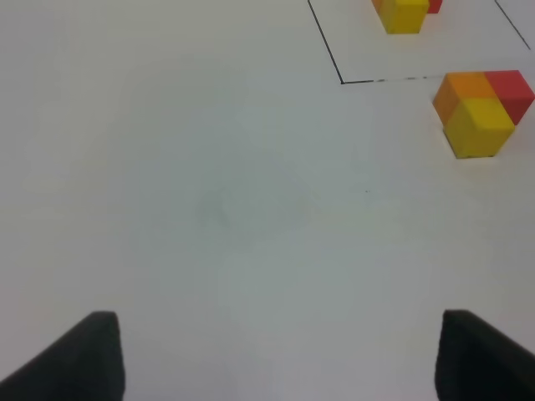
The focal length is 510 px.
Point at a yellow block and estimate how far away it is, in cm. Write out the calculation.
Position in the image: (480, 125)
Endpoints: (444, 129), (514, 125)
Size in the image = √((514 - 444)² + (129 - 125)²) = 70 px
Real size ≈ 6.4 cm
Distance from the camera = focal length × real size / size in the image = 510 × 6.4 / 70 = 46.6 cm
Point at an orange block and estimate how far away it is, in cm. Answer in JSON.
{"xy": [460, 87], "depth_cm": 49.2}
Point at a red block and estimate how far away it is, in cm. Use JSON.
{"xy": [510, 85], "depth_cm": 49.3}
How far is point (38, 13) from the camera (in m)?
0.567
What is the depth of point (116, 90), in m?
0.502
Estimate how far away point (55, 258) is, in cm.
38.5
